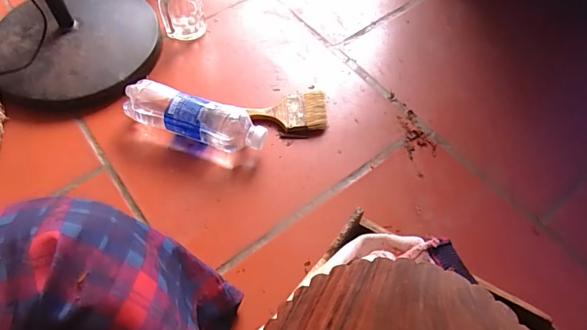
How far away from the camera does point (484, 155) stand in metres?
0.59

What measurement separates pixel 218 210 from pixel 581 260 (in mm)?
467

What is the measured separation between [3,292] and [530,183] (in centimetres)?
60.6

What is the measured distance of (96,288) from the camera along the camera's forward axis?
312mm

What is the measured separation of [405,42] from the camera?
70.8 centimetres

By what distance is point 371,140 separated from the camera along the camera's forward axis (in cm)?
60.6

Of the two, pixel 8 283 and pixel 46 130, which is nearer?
pixel 8 283

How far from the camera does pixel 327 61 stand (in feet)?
2.25

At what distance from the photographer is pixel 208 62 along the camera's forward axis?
681mm

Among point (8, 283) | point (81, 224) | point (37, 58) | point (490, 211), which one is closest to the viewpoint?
point (8, 283)

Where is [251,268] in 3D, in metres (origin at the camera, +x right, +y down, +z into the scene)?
(-0.052, 0.129, 0.503)

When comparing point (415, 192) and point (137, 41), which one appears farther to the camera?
point (137, 41)

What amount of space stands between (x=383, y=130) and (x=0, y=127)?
56.5cm

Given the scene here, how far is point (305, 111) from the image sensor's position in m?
0.61

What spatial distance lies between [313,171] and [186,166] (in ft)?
0.59

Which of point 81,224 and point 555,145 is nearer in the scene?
point 81,224

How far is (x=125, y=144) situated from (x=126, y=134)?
15 mm

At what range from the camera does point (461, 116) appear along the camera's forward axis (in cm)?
62.8

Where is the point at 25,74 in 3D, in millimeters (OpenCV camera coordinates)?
(-408, -137, 606)

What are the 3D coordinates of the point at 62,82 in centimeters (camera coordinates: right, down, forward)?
(-35.1, -12.5, 60.5)

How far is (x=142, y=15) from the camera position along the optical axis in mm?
688

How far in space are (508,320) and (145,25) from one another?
66.3 centimetres

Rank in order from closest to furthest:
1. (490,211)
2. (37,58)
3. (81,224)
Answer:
(81,224) → (490,211) → (37,58)
